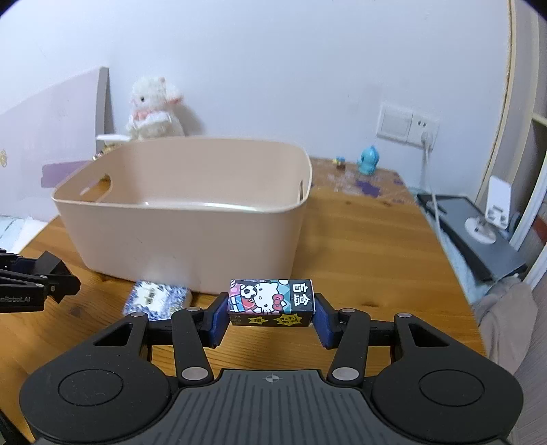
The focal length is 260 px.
With 12 o'clock as straight ahead, which is closer to the direction of the blue figurine for a viewer in front of the camera looking back at it: 9 o'clock or 3 o'clock?
9 o'clock
In which direction, right or left, would the blue figurine travel across the frame if it were taken away from the middle?
right
